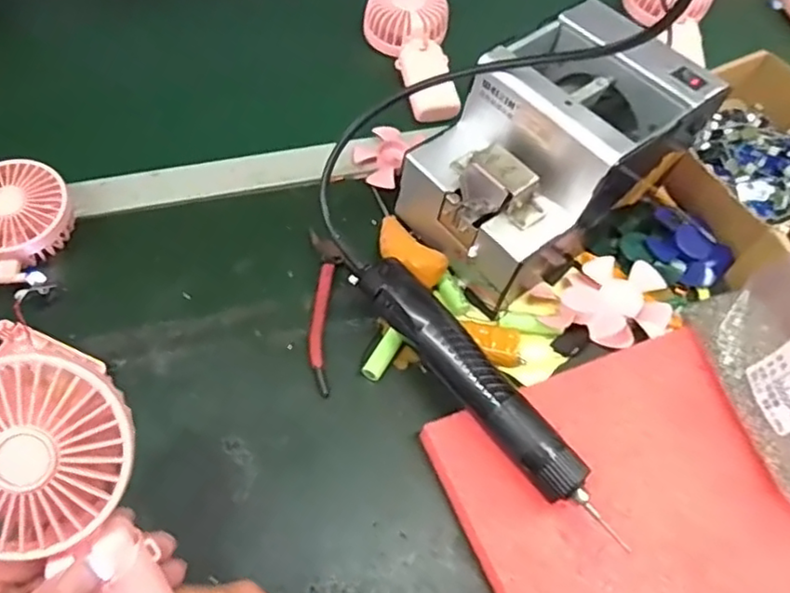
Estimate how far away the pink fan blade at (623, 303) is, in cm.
47.9
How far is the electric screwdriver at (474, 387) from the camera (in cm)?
42.9
